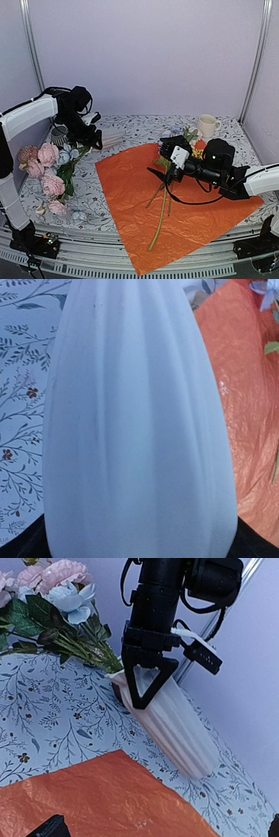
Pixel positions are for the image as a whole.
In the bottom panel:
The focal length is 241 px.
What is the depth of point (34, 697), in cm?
43.3
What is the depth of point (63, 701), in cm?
47.5
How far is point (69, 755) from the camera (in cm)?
37.7
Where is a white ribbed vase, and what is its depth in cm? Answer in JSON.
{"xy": [176, 732], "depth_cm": 34.8}
